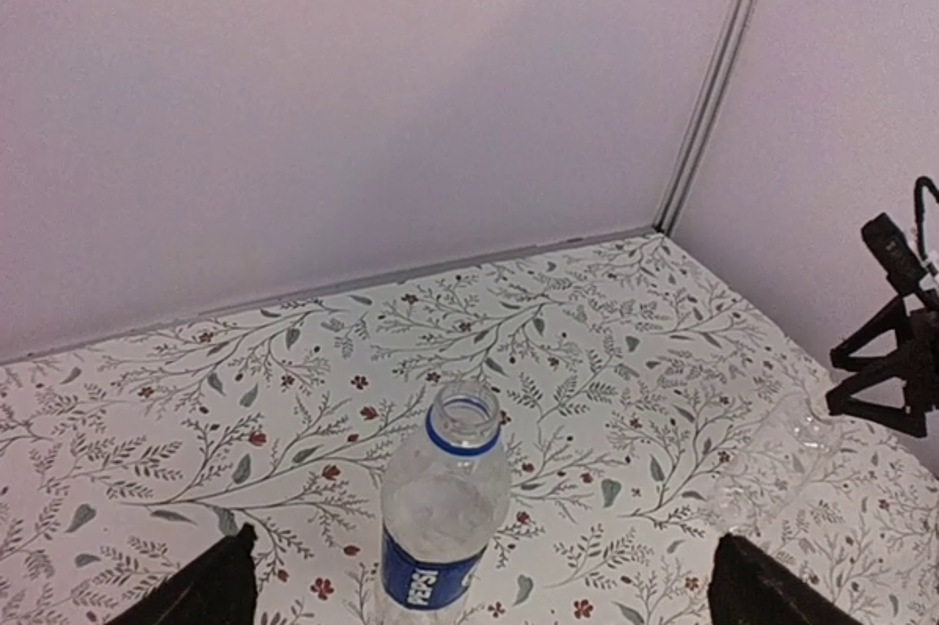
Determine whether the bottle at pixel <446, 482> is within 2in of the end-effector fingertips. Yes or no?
no
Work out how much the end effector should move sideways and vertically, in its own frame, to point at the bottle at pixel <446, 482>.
0.6in to the left and 2.9in down
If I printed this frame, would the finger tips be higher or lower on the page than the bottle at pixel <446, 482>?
lower
